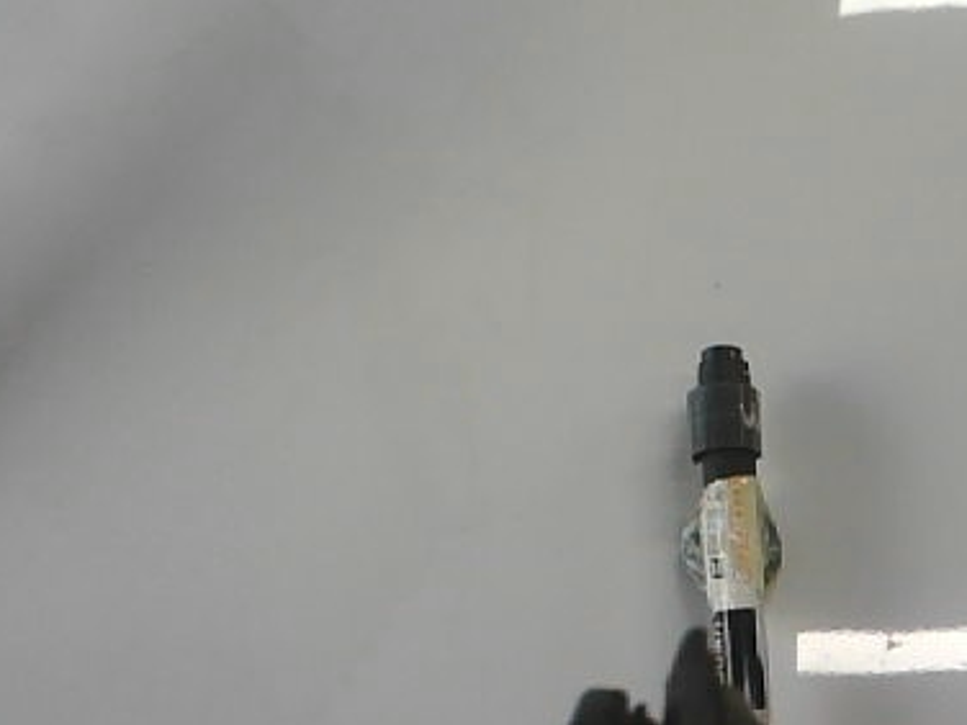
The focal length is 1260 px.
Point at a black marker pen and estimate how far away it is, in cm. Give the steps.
Pixel: (736, 541)
Endpoints: (690, 534), (775, 534)
Size in pixels = 775 − 690 = 85 px
Physical size ≈ 2.5 cm
Depth = focal length × physical size ÷ size in pixels = 1260 × 2.5 ÷ 85 = 37.1 cm
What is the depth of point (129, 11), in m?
0.428
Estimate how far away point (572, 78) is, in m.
0.419
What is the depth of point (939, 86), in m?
0.415
